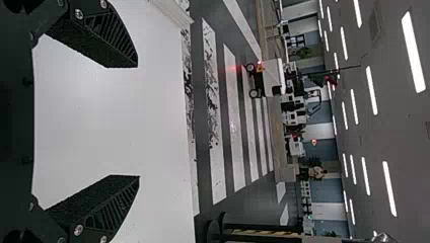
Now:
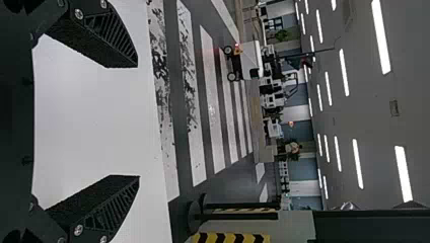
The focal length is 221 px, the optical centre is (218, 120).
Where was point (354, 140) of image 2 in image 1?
[384, 162]
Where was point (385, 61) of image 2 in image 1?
[419, 79]
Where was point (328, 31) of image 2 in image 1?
[353, 48]
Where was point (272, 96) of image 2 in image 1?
[294, 113]
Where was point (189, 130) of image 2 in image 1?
[210, 146]
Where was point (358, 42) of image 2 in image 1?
[387, 59]
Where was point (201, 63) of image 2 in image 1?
[224, 80]
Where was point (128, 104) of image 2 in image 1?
[161, 126]
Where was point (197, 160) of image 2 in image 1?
[217, 177]
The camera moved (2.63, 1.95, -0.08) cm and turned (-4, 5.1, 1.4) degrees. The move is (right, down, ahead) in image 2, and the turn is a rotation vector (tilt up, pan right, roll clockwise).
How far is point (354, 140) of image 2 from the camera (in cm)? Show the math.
In image 1: (384, 162)
Lens distortion: small
Corrected for the turn = (384, 162) rotated by (4, -5.1, -1.4) degrees = (354, 141)
Shift in y = 141 − 140 = 1 px, too small to triangulate
Depth ≈ 575.1 cm
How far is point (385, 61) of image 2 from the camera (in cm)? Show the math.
In image 1: (419, 79)
Lens distortion: small
Corrected for the turn = (419, 79) rotated by (4, -5.1, -1.4) degrees = (387, 62)
Shift in x = 387 − 385 = 2 px, too small to triangulate
Depth ≈ 343.7 cm
